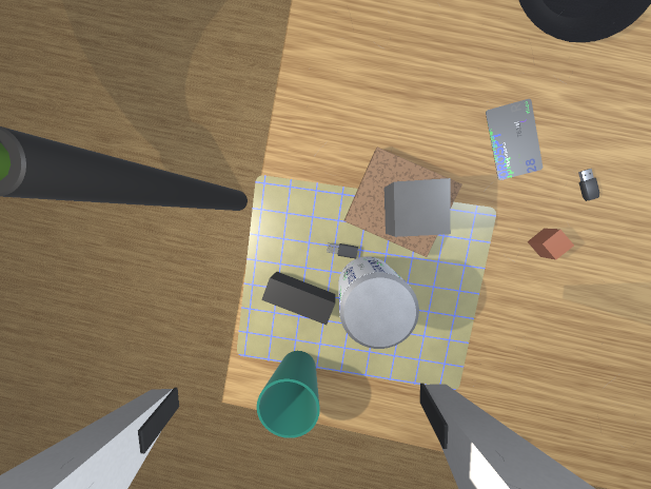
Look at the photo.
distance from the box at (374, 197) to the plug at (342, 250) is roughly 7.6 cm
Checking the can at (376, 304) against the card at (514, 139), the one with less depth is the can.
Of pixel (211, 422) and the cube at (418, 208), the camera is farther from pixel (211, 422).
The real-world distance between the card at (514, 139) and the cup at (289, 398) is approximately 42.7 cm.
